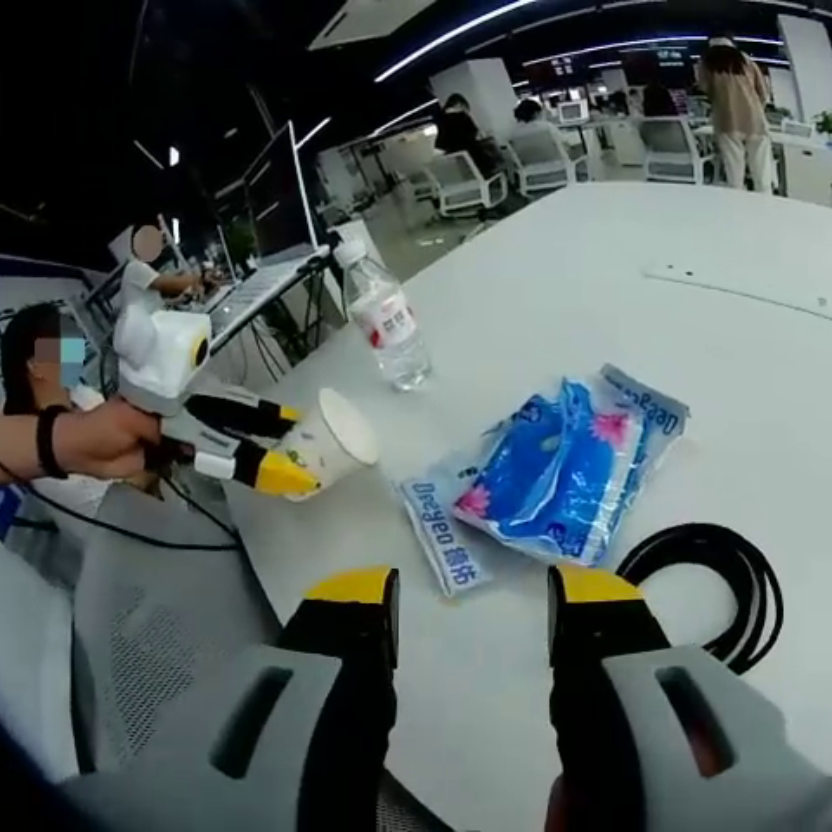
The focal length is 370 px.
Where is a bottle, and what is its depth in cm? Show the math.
Location: (378, 307)
Edges: (359, 325), (406, 302)
Size in pixels = √((406 - 359)² + (325 - 302)²) = 52 px
Actual size ≈ 5.2 cm
Distance = focal length × actual size / size in pixels = 370 × 5.2 / 52 = 37.0 cm
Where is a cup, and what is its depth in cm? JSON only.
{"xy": [331, 442], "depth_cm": 25.3}
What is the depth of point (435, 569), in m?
0.22
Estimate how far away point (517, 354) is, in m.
0.39
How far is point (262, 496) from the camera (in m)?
0.36
